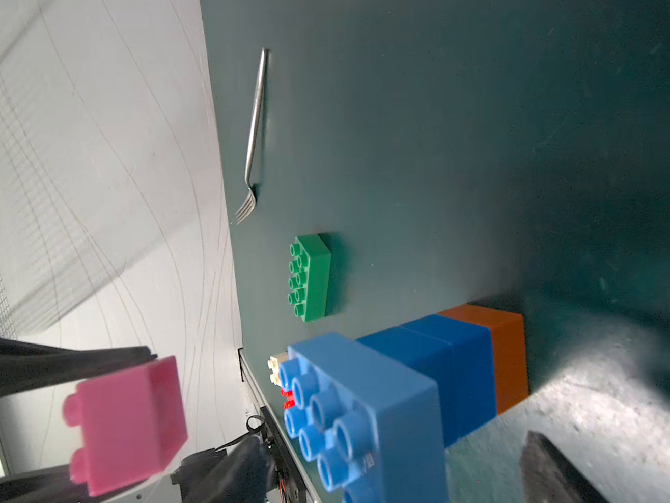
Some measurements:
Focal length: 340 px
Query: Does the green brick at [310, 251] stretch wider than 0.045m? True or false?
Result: false
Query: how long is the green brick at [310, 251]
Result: End to end, the green brick at [310, 251] spans about 0.069m.
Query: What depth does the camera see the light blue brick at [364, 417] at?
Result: From the lens, the light blue brick at [364, 417] is about 0.083m away.
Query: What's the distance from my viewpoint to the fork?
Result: Measured from the camera, the fork is 0.545m away.
